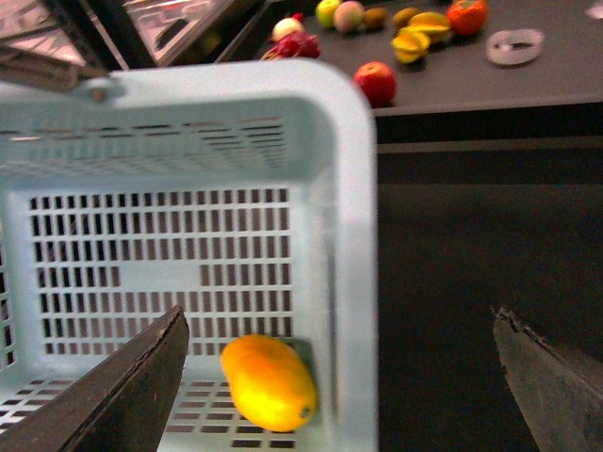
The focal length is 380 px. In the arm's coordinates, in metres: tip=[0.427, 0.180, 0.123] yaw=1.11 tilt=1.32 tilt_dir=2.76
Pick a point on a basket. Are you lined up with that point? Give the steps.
Basket: at (208, 190)
Where the gripper would land if it went straight down: below the picture
Gap right in the picture ≈ -0.143 m
Gap up in the picture ≈ 0.238 m
Picture right, in the arm's axes = (cos(yaw), sin(yaw)) = (cos(1.11), sin(1.11)) = (0.445, 0.896)
Picture up, in the arm's axes = (-sin(yaw), cos(yaw)) = (-0.896, 0.445)
Move = gap right * picture right + gap up * picture up = -0.143 * (0.445, 0.896) + 0.238 * (-0.896, 0.445) = (-0.277, -0.022) m
New position = tip + move = (0.427, 0.180) + (-0.277, -0.022) = (0.150, 0.158) m
Length of the move = sqrt((-0.277)^2 + (-0.022)^2) = 0.278 m
Lined up (within 0.02 m)? 0.278 >= 0.02, so no
